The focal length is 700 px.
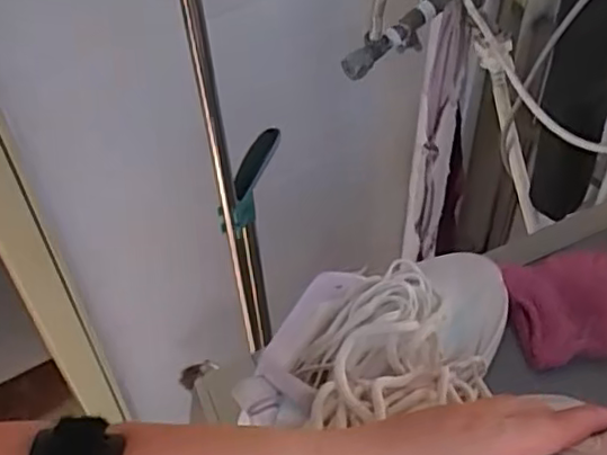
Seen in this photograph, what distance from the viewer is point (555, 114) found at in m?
0.676

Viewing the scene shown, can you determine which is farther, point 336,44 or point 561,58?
point 336,44

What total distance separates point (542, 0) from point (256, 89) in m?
0.472

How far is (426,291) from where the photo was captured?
1.699 ft

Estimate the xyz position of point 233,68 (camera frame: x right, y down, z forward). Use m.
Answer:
(-0.103, -0.235, 1.032)

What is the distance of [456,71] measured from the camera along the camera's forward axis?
879 millimetres

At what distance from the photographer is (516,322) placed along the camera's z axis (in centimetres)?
57.6

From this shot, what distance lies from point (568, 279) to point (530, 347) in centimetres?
7.3

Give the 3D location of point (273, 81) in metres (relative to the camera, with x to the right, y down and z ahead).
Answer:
(-0.046, -0.220, 1.055)

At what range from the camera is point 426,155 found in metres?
1.011

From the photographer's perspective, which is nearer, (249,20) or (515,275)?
(515,275)

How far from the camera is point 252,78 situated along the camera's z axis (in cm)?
104.9

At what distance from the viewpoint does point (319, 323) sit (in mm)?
502

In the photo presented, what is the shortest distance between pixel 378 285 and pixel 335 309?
0.037 metres

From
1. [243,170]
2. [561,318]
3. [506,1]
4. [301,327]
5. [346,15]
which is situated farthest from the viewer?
[506,1]

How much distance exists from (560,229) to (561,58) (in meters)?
0.165

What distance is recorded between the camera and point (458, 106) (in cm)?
92.3

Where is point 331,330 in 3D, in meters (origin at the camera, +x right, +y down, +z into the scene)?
(0.020, 0.075, 0.507)

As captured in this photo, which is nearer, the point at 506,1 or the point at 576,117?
the point at 576,117

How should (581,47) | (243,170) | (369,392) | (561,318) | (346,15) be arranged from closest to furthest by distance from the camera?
(369,392) → (561,318) → (581,47) → (243,170) → (346,15)

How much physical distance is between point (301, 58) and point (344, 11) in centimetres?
10.8

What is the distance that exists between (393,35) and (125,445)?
643 mm

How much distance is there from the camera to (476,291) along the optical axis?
55.3 centimetres
